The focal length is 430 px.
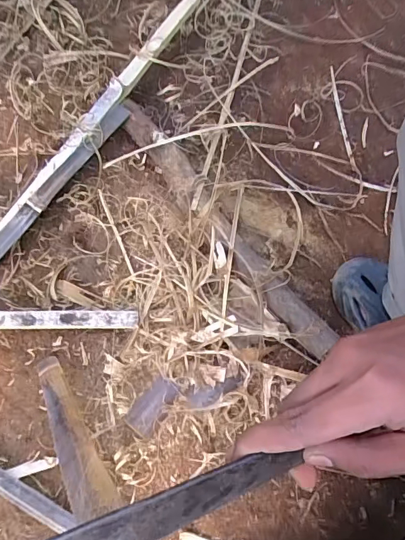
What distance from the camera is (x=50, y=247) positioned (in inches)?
29.97

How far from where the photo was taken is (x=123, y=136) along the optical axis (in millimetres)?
788

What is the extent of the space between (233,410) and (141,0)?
2.715ft

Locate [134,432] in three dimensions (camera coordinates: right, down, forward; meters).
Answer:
(-0.099, 0.238, 0.633)

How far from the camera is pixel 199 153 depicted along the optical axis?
780 millimetres

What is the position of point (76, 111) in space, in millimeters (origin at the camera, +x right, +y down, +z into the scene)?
(-233, -294, 797)

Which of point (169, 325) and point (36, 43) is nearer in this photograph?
point (169, 325)

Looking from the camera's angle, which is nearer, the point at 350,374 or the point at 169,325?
the point at 350,374

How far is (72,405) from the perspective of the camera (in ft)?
1.52

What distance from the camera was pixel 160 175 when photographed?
2.522ft

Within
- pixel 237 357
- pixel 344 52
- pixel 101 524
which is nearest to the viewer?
pixel 101 524

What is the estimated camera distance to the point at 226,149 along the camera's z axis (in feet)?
2.56

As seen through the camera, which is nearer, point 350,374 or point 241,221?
point 350,374

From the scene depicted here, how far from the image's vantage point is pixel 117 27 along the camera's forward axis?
882 mm

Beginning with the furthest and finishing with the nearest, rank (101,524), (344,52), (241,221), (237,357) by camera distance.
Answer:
(344,52), (241,221), (237,357), (101,524)

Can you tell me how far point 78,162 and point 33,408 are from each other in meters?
0.41

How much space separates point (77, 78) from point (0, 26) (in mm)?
201

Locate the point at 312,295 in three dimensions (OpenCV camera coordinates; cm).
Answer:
(18.1, 4.2, 70.4)

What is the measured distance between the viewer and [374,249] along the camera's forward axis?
0.72m

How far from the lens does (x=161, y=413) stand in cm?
63.5

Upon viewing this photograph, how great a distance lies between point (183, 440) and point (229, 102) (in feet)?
1.93

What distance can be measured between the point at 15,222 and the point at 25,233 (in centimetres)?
3.2

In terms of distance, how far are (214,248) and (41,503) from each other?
439 mm
